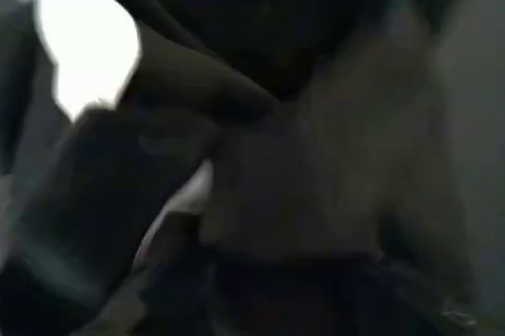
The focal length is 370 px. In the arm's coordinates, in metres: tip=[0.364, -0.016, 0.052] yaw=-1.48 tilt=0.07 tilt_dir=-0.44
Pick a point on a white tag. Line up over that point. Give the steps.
White tag: at (84, 22)
Going straight down, the gripper lands at: (270, 234)
Offset right in the image ≈ -0.062 m
Offset up in the image ≈ 0.073 m
Image right, in the arm's axes = (cos(yaw), sin(yaw)) = (cos(-1.48), sin(-1.48)) = (0.091, -0.996)
Image up, in the arm's axes = (-sin(yaw), cos(yaw)) = (0.996, 0.091)
Move = offset right × image right + offset up × image up = -0.062 × (0.091, -0.996) + 0.073 × (0.996, 0.091) = (0.067, 0.068) m
Target = tip + move = (0.364, -0.016) + (0.067, 0.068) = (0.431, 0.052) m
Distance to move = √(0.067² + 0.068²) = 0.095 m
Lined up before moving (within 0.02 m)? 0.095 ≥ 0.02, so no
